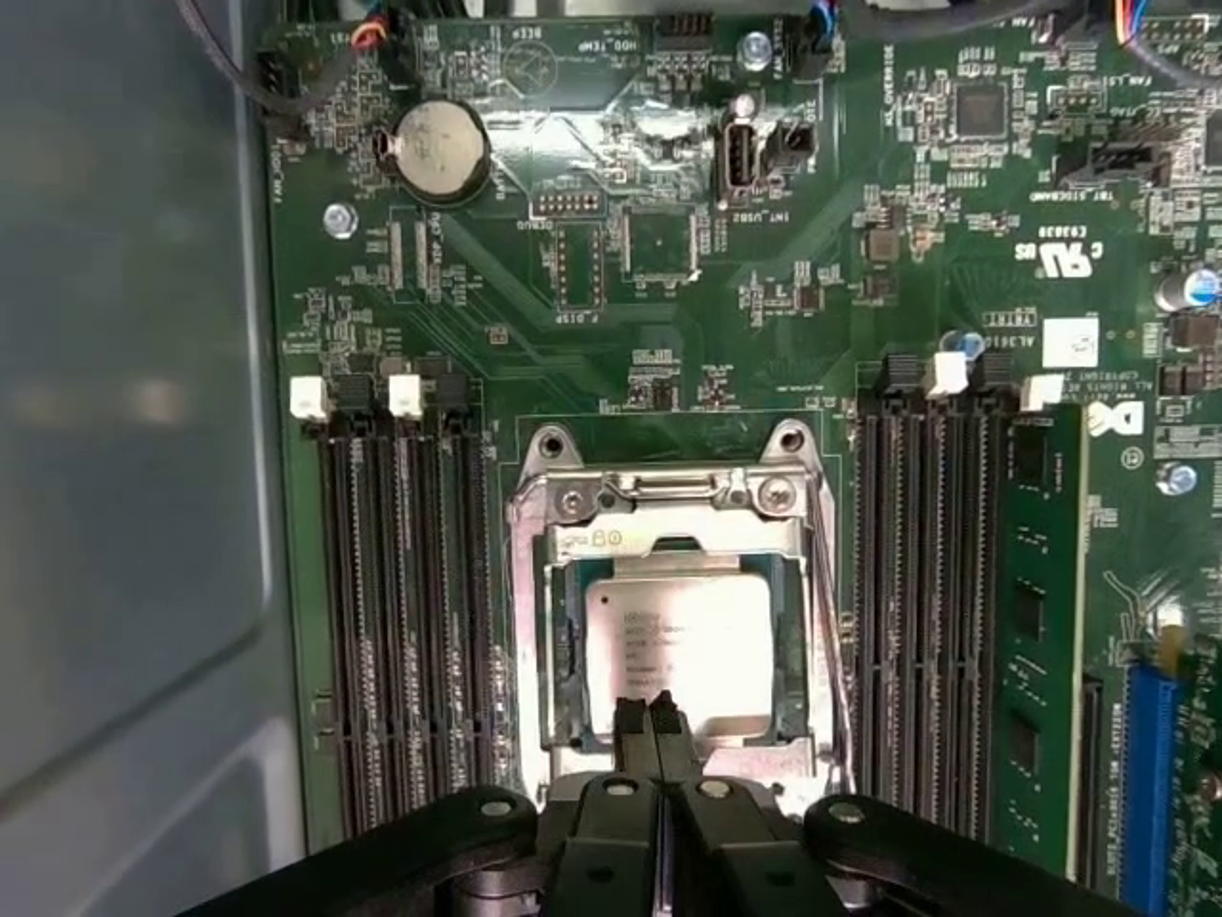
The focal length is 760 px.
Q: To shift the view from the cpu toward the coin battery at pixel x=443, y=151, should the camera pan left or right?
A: left
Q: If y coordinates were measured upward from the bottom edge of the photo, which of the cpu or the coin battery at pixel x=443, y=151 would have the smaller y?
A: the cpu
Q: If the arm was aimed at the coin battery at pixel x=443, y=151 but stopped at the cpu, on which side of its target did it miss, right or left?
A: right
